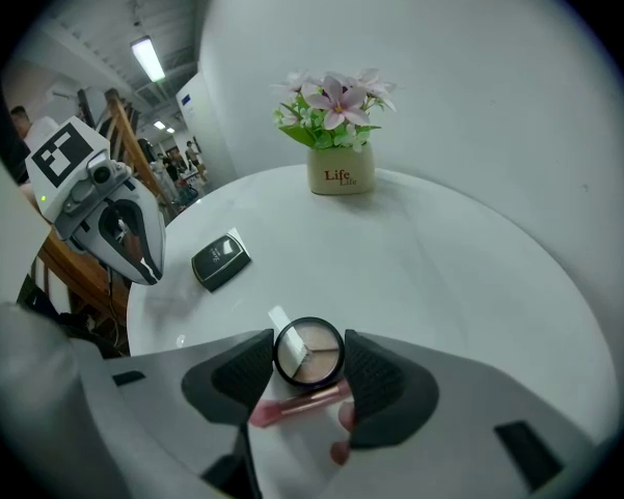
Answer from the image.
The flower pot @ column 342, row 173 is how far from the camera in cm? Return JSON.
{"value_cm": 23.3}
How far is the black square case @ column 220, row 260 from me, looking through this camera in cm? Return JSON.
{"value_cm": 16.7}
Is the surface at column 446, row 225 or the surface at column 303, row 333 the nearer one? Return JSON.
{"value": "surface at column 303, row 333"}
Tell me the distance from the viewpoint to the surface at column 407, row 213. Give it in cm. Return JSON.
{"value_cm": 20.5}
